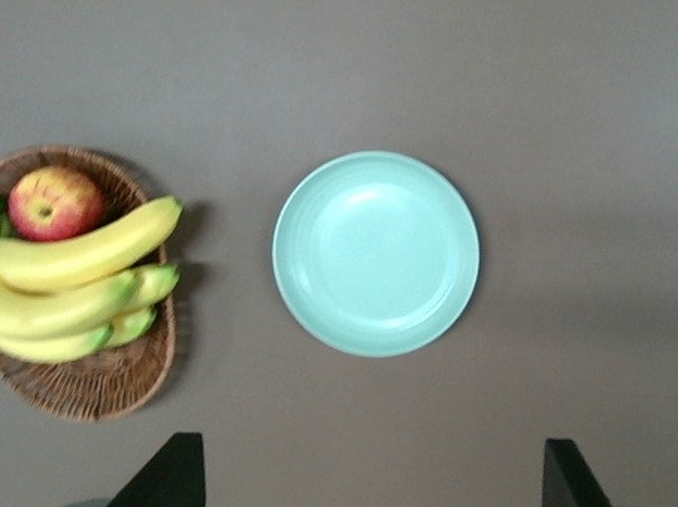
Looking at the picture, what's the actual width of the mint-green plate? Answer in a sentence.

I'd estimate 19.9 cm.

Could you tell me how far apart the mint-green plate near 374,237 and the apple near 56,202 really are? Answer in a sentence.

I'd say 28.9 cm.

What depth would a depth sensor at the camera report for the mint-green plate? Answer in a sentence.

The camera is 57.5 cm from the mint-green plate.

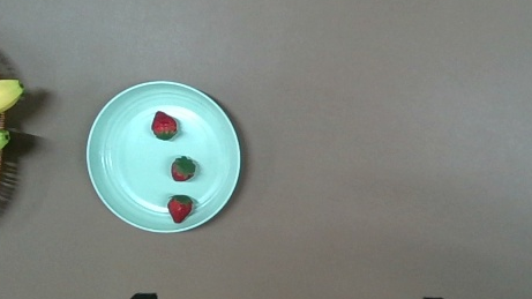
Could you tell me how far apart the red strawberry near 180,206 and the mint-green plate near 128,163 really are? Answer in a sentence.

I'd say 9.6 cm.

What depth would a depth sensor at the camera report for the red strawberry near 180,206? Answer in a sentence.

The camera is 58.2 cm from the red strawberry near 180,206.

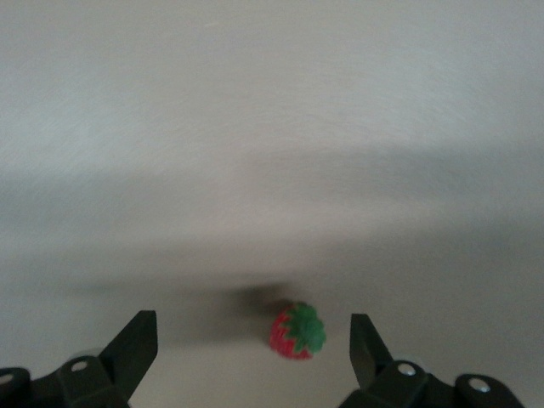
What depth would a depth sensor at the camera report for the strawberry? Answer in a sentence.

The camera is 18.0 cm from the strawberry.

